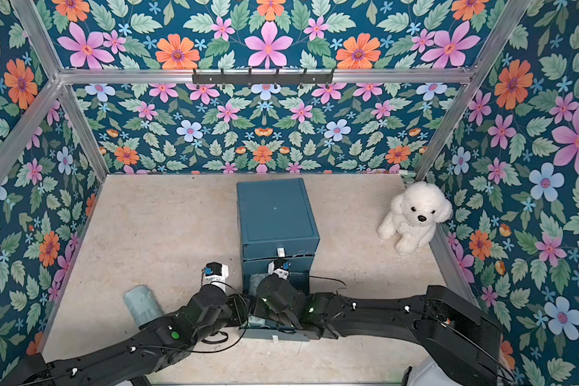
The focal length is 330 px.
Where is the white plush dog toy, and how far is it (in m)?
(415, 214), 0.907 m
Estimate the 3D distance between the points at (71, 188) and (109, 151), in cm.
19.4
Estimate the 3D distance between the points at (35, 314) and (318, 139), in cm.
100.7
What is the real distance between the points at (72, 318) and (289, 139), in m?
0.861
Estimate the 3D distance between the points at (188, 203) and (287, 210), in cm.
43.3
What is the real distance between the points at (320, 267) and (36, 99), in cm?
91.7
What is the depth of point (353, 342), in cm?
85.9
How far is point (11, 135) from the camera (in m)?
0.776
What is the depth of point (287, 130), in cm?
111.9
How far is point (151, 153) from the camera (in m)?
1.191
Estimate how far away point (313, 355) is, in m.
0.830
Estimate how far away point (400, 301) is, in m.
0.523
